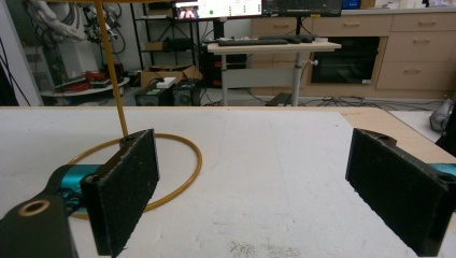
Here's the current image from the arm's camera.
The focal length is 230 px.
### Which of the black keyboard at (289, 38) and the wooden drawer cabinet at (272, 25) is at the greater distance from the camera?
Looks like the wooden drawer cabinet.

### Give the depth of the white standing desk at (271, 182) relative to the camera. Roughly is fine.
It's 24 cm away.

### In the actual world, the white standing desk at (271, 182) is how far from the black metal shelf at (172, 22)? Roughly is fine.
That's roughly 331 cm.

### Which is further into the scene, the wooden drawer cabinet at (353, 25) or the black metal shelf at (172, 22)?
That's the black metal shelf.

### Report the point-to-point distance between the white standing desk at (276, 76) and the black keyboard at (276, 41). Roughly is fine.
47 cm

